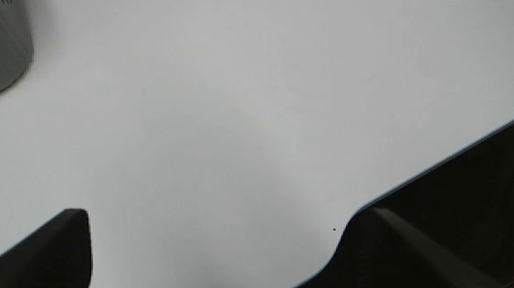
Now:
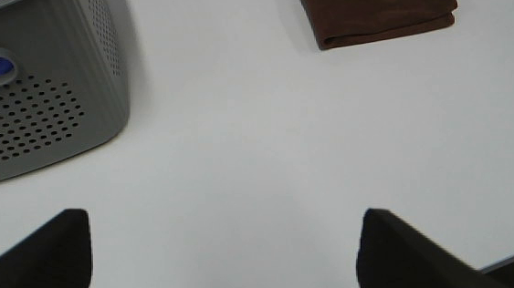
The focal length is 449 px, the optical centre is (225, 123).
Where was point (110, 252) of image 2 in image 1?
[37, 210]
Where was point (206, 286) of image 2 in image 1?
[149, 232]
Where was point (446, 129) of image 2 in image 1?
[381, 35]
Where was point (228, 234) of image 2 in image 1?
[166, 174]
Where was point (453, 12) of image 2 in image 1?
out of view
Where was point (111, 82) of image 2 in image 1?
[1, 15]
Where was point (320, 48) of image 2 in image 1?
out of view
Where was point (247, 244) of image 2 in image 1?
[188, 182]
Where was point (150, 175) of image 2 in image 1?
[69, 119]
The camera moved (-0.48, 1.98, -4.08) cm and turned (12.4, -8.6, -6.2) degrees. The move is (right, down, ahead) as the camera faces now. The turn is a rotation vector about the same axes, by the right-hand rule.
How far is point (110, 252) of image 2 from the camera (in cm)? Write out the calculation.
Match in image 1: (37, 210)
Lens distortion: small
Without the rotation = (37, 210) rotated by (-12.4, 8.6, 6.2) degrees = (90, 291)
Shift in y = 291 - 252 = 39 px
Pixels from centre = 291 - 123 = 168 px
Depth = (focal length * move down - pixels from centre * move ahead) / shift = (449 * 1.98 - 168 * (-4.08)) / 39 = (889.02 - (-685.44)) / 39 = 1574.46 / 39 = 40.4 cm
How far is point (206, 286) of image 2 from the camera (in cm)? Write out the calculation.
Match in image 1: (149, 232)
Lens distortion: small
Without the rotation = (149, 232) rotated by (-12.4, 8.6, 6.2) degrees = (197, 333)
Shift in y = 333 - 286 = 47 px
Pixels from centre = 333 - 123 = 210 px
Depth = (focal length * move down - pixels from centre * move ahead) / shift = (449 * 1.98 - 210 * (-4.08)) / 47 = (889.02 - (-856.8)) / 47 = 1745.82 / 47 = 37.1 cm
